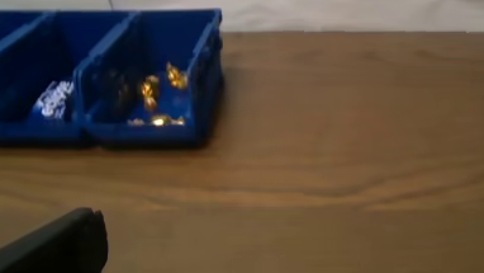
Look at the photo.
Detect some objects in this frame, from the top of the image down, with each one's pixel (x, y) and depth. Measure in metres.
1. blue plastic bin: [190, 39], 0.474 m
2. gold wrapped candy: [176, 78], 0.471 m
3. blue candy packet: [55, 103], 0.397 m
4. gold wrapped candy: [159, 119], 0.403 m

